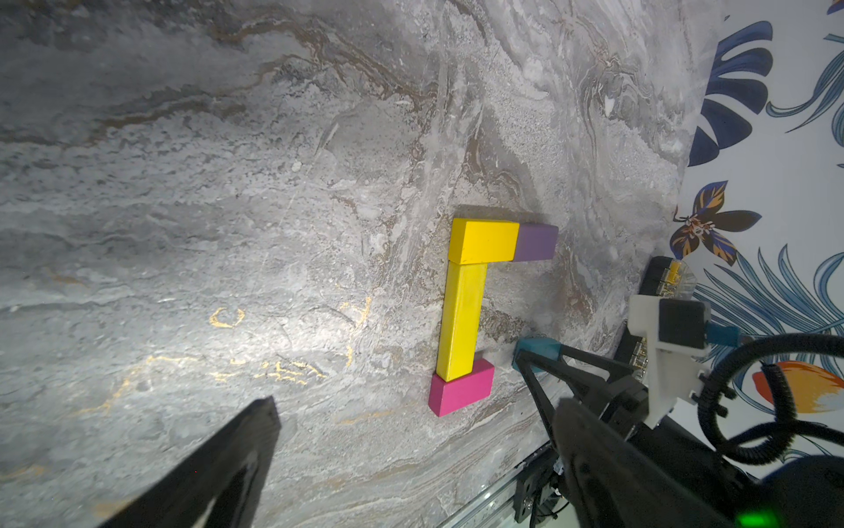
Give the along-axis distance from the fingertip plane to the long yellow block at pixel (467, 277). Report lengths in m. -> 0.124 meters
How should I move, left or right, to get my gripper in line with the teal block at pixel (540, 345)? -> Right
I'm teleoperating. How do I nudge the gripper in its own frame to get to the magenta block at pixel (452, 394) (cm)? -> 3.0 centimeters to the right; 11.6 centimeters down; 10.0 centimeters forward
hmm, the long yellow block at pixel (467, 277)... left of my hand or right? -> Right
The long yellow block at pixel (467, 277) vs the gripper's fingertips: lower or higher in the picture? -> Higher
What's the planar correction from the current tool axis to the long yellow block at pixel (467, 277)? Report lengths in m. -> 0.038 meters to the right; 0.027 meters down
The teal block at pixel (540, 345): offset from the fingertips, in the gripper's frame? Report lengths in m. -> 0.128 meters to the right; 0.128 meters down; 0.165 meters forward
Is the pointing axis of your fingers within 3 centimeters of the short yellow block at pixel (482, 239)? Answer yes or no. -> No
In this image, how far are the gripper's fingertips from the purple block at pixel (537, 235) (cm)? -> 20.2 centimeters
